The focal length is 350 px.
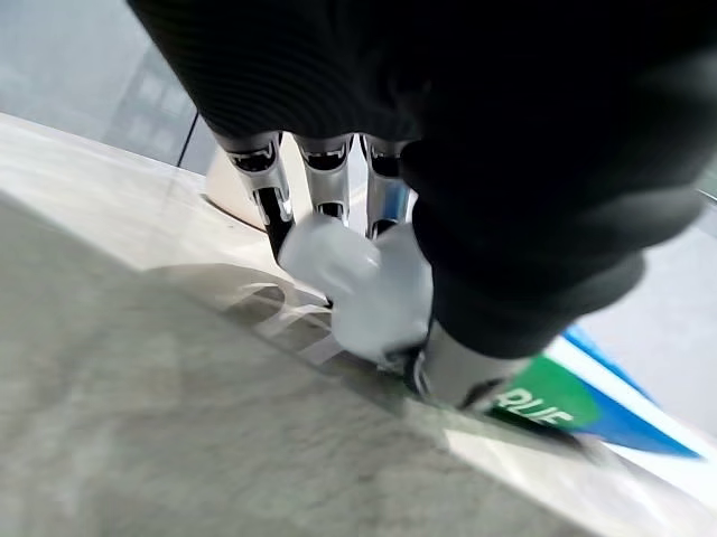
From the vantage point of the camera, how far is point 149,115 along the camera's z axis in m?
0.55

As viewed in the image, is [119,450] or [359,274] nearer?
[119,450]

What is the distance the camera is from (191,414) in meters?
0.09

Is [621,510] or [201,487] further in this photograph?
[621,510]

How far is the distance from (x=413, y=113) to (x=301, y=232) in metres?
0.07

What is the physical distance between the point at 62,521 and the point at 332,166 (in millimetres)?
121

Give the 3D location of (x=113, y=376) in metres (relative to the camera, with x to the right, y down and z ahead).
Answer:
(-0.063, 0.022, 0.089)

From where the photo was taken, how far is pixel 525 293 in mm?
63

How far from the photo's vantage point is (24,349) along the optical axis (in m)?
0.08

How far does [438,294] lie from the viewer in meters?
0.08

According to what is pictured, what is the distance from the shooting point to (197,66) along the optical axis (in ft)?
0.21

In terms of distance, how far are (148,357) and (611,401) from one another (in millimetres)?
182

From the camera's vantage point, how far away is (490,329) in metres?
0.08

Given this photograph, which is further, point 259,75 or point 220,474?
point 220,474

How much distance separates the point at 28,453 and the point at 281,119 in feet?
0.27

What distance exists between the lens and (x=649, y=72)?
0.04 meters

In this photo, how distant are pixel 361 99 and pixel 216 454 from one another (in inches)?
3.37

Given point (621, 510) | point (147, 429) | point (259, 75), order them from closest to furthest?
1. point (259, 75)
2. point (147, 429)
3. point (621, 510)

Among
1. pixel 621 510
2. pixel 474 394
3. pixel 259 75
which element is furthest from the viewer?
pixel 621 510

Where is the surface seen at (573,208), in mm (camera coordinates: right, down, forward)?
(29, -11, 49)

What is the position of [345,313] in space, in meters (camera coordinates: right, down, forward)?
(-0.006, 0.008, 0.116)

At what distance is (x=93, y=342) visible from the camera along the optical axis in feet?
0.30

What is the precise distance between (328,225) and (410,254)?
32 millimetres
